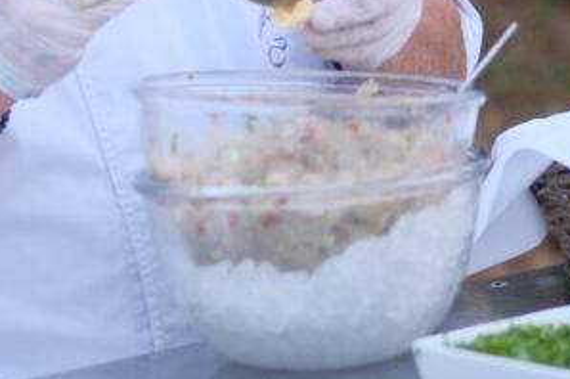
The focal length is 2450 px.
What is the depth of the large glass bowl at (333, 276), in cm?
153.4
